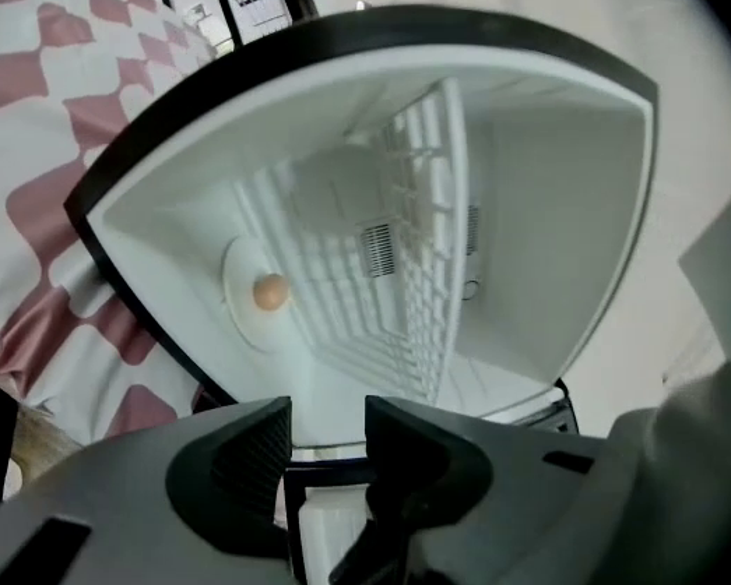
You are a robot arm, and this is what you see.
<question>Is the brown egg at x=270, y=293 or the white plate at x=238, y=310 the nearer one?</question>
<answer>The white plate.</answer>
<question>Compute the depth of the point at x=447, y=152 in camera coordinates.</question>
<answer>10.1 centimetres.</answer>
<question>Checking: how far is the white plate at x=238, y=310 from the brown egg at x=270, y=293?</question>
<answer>4.7 centimetres.</answer>
